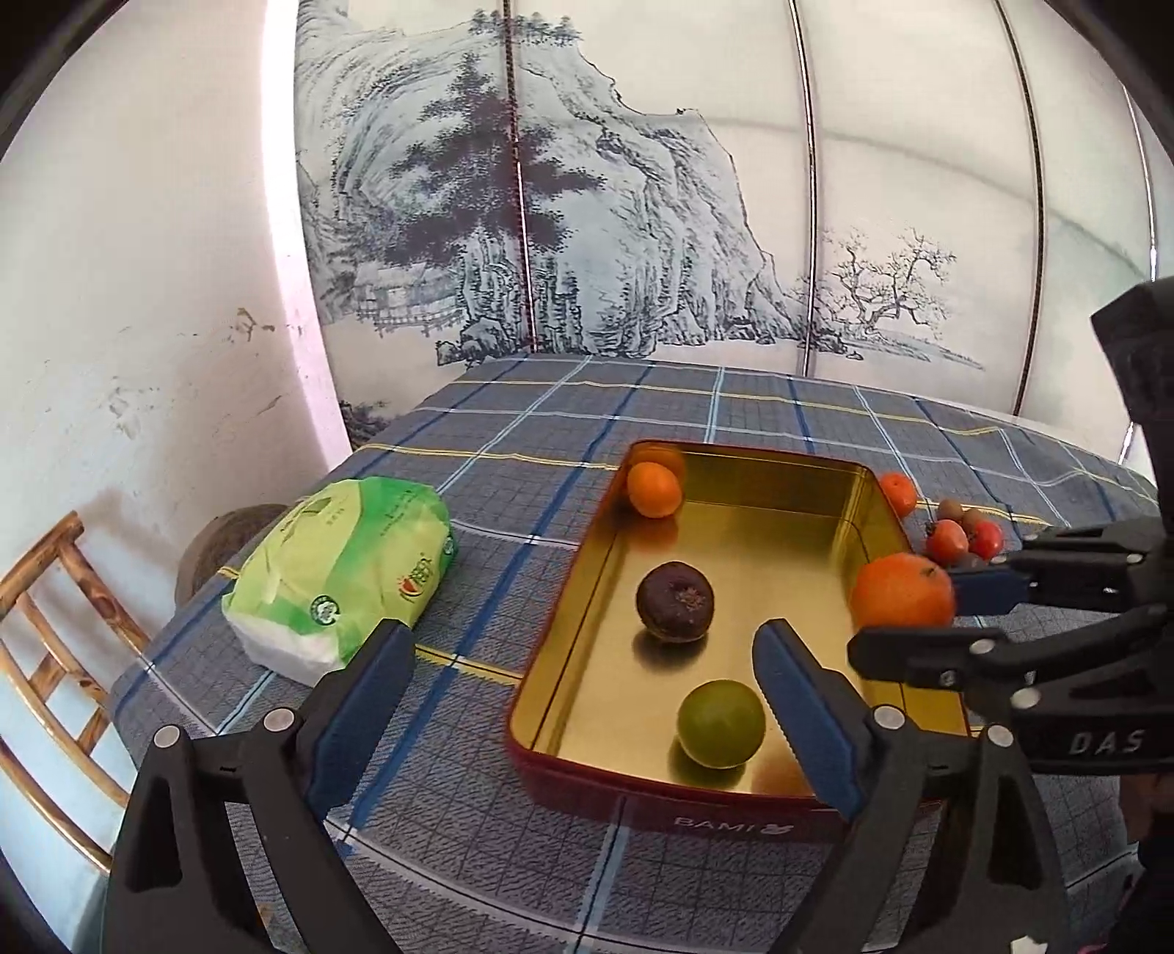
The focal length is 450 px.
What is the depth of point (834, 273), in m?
0.61
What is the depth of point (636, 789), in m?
0.12
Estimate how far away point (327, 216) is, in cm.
67.5
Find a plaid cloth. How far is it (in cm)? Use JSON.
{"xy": [462, 866], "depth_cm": 12.6}
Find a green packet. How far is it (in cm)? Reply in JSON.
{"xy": [365, 551], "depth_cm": 21.6}
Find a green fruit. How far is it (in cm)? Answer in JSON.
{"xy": [719, 717], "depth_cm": 15.0}
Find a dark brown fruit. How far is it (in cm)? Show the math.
Pixel: (674, 597)
Opposite edges: (675, 561), (675, 642)
Span in pixels = 642 - 561 = 81 px
Real span ~ 4.1 cm
Distance = focal length * real span / span in pixels = 450 * 4.1 / 81 = 22.8 cm
